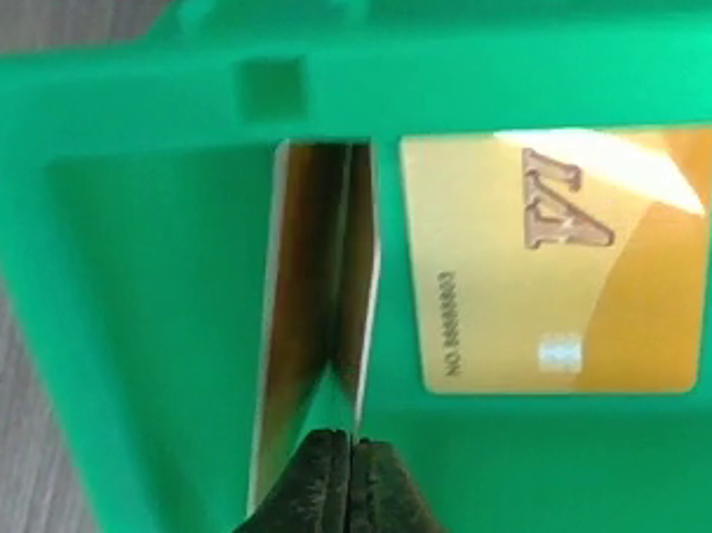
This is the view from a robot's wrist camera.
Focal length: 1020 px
| depth at the spot at pixel [703, 214] (cm) | 18.1 |
| proximity winner the spot at pixel [593, 76] vs the spot at pixel [417, 329] | spot at pixel [593, 76] |
| the spot at pixel [229, 520]/the spot at pixel [38, 238] closer to camera | spot at pixel [38, 238] |
| measured depth of the spot at pixel [327, 451] (cm) | 12.8 |
| true distance the spot at pixel [327, 451] to the spot at pixel [417, 329] (cm) | 7.6 |
